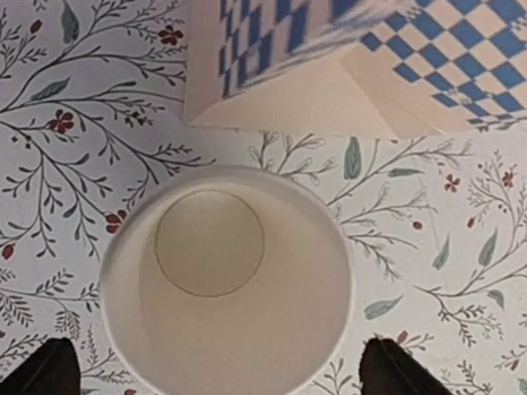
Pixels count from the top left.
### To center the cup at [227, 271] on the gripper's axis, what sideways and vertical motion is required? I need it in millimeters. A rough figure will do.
right: 4, then down: 96

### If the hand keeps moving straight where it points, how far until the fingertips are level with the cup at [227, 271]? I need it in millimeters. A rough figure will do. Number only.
136

